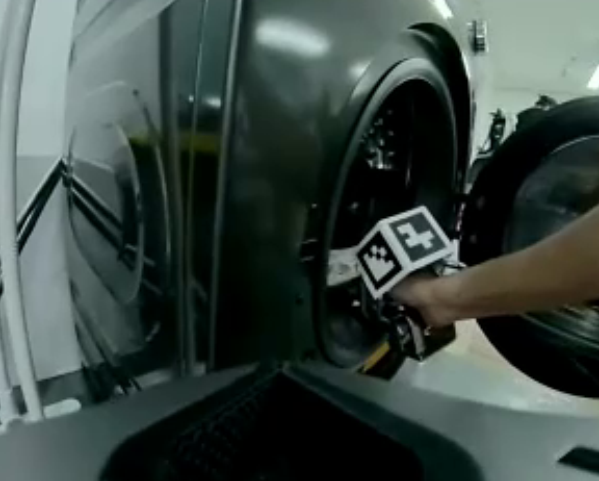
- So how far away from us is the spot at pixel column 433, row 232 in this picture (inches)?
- 15.4 in.
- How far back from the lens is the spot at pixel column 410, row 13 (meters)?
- 0.260 m.
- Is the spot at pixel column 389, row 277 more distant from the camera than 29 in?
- No.
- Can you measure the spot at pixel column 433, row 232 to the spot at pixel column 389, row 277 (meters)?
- 0.084 m.
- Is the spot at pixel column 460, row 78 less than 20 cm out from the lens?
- No.
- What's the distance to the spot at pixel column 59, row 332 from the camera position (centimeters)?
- 54.9 cm.
